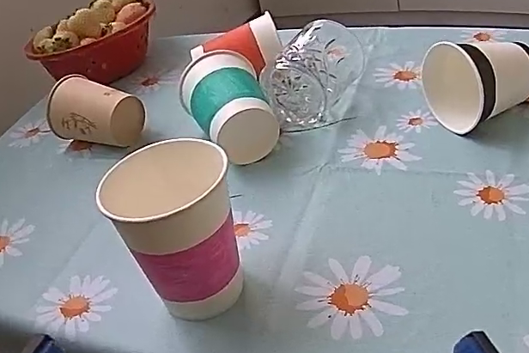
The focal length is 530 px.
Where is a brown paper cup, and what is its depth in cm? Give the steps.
Pixel: (82, 109)
Edge pixels: (92, 141), (100, 84)
Apparent size = √((100 - 92)² + (141 - 84)²) = 58 px
True size ≈ 5.7 cm
Distance = focal length · true size / apparent size = 530 · 5.7 / 58 = 52.1 cm
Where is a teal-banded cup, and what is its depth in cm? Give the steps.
Pixel: (220, 89)
Edge pixels: (200, 127), (260, 87)
Apparent size = √((260 - 200)² + (127 - 87)²) = 72 px
True size ≈ 5.9 cm
Distance = focal length · true size / apparent size = 530 · 5.9 / 72 = 43.4 cm
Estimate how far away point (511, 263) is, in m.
0.297
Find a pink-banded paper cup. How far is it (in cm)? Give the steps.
Pixel: (173, 186)
Edge pixels: (157, 143), (179, 318)
Apparent size = √((179 - 157)² + (318 - 143)²) = 176 px
True size ≈ 10.6 cm
Distance = focal length · true size / apparent size = 530 · 10.6 / 176 = 31.9 cm
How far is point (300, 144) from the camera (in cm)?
44.9
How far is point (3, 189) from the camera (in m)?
0.503
